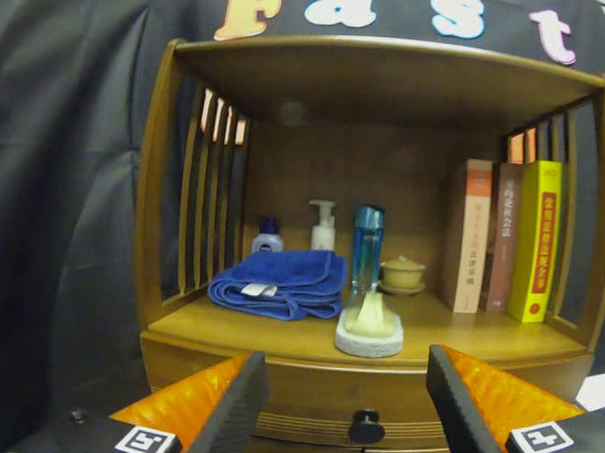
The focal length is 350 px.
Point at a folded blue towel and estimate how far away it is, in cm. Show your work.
Location: (280, 284)
Opposite edges: (208, 285), (345, 285)
Size in the image = 345 - 208 = 137 px
True size ≈ 20.2 cm
Depth = focal length × true size / size in the image = 350 × 20.2 / 137 = 51.6 cm
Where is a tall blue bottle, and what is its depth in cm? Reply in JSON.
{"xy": [366, 245], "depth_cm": 66.2}
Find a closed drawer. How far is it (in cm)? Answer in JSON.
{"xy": [335, 403], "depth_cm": 33.8}
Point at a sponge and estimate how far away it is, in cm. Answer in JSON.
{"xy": [367, 333], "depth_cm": 36.4}
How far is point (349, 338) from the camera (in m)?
0.366
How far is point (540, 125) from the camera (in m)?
0.545
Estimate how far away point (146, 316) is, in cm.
36.0
